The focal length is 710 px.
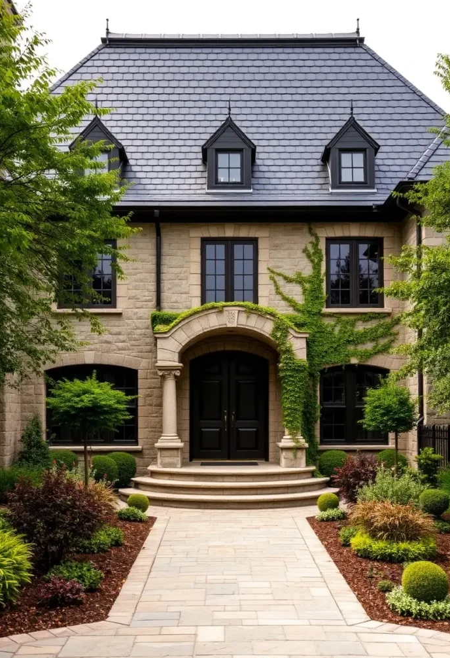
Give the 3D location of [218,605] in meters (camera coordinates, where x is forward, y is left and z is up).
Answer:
(7.79, 0.07, -3.04)

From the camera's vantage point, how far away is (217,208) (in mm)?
16461

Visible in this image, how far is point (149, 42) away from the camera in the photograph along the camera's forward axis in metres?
20.3

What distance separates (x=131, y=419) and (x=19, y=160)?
8.65 metres

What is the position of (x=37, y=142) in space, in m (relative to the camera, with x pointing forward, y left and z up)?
(8.84, 2.34, 2.32)

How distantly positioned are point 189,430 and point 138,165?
671 centimetres

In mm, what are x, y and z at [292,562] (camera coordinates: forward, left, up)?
(9837, -939, -3244)

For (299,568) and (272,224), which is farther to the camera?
(272,224)

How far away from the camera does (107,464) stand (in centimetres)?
1517

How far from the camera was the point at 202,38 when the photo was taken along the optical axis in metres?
20.4

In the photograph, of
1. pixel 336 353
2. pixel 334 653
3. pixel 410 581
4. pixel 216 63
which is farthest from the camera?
pixel 216 63

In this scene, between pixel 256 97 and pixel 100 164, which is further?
pixel 256 97

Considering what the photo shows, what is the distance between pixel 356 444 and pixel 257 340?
3419mm

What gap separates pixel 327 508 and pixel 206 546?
307 centimetres

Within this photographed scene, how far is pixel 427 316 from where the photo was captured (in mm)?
9865

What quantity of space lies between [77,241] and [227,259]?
772 cm

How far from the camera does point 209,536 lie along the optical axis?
38.2 feet

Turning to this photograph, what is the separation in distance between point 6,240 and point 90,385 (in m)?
5.54

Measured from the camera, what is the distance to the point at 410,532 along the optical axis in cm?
977

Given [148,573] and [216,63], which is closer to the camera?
[148,573]

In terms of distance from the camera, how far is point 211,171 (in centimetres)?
1730

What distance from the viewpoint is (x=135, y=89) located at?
19.3 m

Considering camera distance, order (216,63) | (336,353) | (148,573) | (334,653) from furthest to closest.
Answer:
1. (216,63)
2. (336,353)
3. (148,573)
4. (334,653)
